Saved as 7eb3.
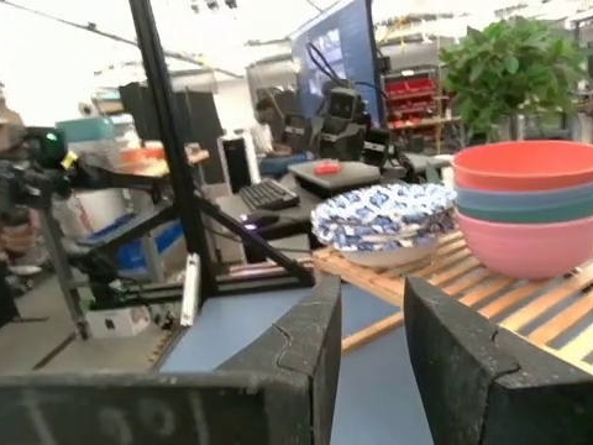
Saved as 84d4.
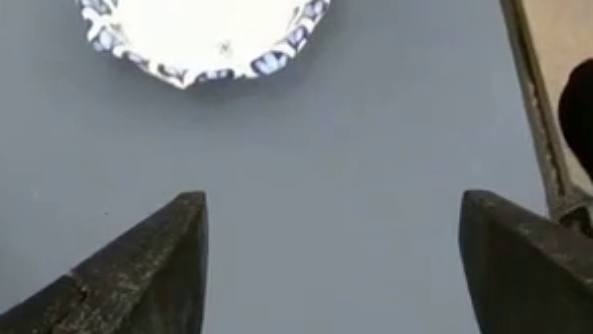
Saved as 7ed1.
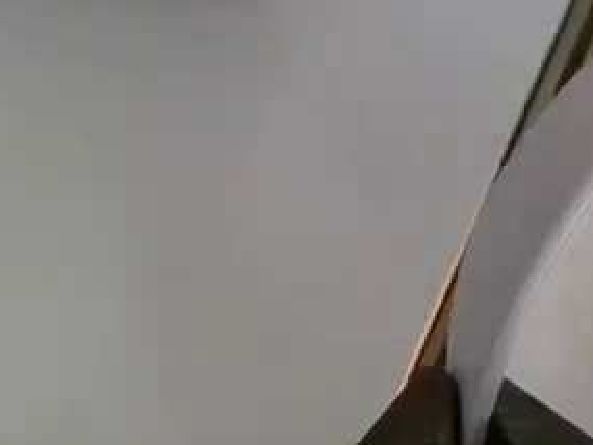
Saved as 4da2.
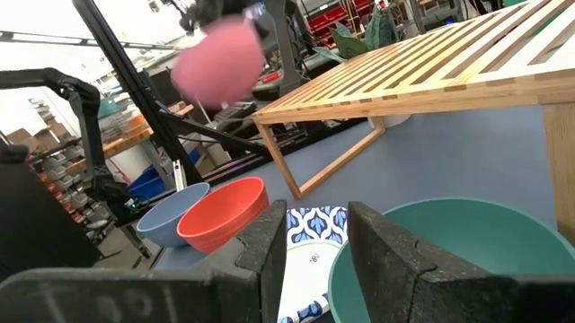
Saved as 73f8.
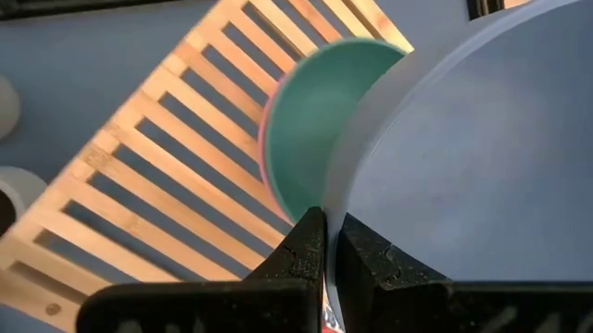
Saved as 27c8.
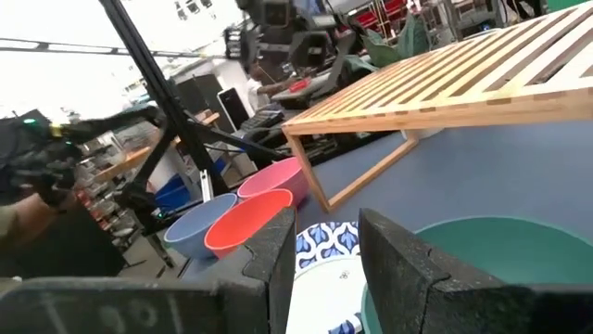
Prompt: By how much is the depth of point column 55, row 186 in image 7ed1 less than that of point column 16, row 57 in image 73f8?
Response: 101 mm

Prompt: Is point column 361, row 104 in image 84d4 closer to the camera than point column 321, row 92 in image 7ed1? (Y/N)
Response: N

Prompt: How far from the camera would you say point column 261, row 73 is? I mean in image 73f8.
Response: roughly 263 mm

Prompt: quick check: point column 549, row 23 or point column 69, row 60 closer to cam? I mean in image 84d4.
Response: point column 69, row 60

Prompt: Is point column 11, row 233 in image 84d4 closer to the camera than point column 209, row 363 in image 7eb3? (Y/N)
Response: Y

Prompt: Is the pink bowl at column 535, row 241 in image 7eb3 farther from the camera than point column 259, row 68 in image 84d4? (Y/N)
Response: N

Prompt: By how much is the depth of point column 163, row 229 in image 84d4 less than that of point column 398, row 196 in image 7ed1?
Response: 167 mm

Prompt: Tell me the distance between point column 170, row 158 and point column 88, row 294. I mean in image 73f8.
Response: roughly 120 mm

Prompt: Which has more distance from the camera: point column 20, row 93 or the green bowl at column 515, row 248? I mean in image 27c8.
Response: point column 20, row 93

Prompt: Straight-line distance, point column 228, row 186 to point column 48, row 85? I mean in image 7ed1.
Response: roughly 61 mm

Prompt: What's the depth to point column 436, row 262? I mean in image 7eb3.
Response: roughly 476 mm

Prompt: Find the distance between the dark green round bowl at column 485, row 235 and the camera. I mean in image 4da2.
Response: roughly 233 mm

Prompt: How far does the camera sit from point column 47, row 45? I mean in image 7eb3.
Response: roughly 3641 mm

